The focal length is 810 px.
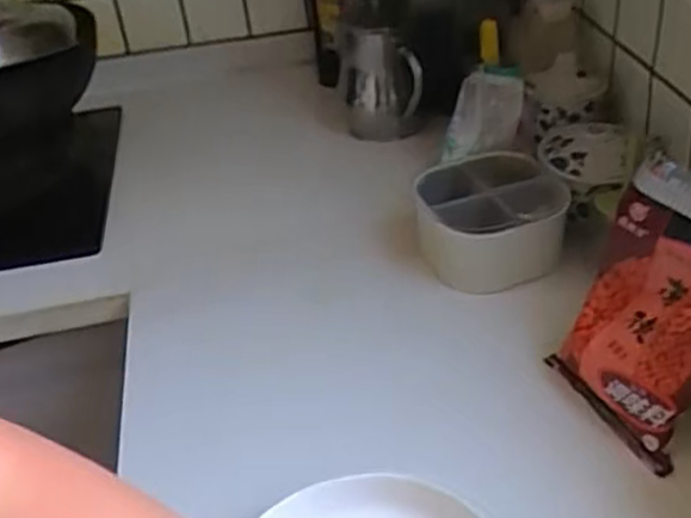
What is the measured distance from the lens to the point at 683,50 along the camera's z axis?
814 mm

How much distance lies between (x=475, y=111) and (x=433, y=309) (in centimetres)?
25.0

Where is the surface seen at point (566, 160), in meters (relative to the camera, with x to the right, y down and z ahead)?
(0.224, -0.100, 0.808)

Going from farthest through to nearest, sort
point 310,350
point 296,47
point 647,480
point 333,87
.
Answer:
point 296,47 > point 333,87 > point 310,350 > point 647,480

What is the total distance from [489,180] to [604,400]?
0.311m

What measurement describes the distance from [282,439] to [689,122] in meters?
0.555

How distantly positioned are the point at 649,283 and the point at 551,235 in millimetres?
175

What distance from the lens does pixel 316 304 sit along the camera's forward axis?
86.8 cm

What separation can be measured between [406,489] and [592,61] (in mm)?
504

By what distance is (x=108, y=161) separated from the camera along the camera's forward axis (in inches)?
47.24

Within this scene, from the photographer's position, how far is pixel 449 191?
2.828 feet

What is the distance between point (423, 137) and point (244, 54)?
0.296 m

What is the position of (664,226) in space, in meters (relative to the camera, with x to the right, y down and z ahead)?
(0.242, -0.025, 0.599)

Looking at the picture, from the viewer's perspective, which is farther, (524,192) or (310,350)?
(310,350)

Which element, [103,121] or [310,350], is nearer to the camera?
[310,350]

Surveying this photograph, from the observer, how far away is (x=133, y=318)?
2.919ft

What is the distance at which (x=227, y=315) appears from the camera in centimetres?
89.9

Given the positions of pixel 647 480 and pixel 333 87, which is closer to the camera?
pixel 647 480

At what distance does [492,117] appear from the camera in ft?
3.041

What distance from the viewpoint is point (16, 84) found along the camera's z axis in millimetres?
855

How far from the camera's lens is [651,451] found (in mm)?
618

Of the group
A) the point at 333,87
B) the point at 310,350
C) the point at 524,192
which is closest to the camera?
the point at 524,192

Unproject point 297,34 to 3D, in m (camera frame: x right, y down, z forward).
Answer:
(-0.070, -0.333, 1.204)
